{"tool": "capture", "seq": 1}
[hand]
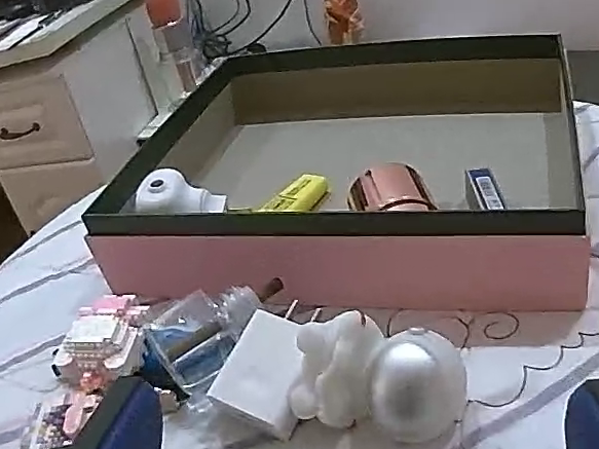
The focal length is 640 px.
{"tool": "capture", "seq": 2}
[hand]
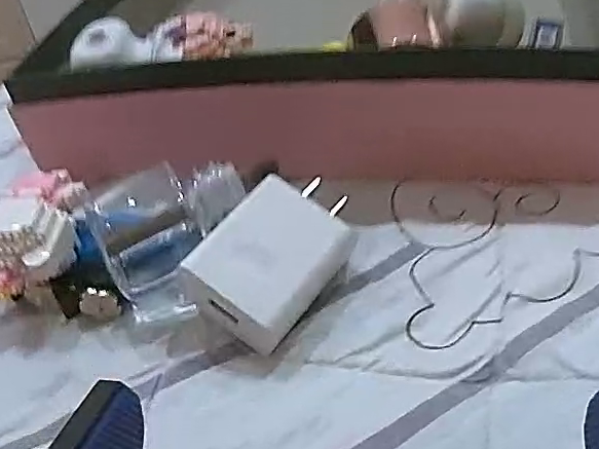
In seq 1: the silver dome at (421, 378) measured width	4.0 cm
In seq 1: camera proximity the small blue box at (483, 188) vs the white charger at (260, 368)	The white charger
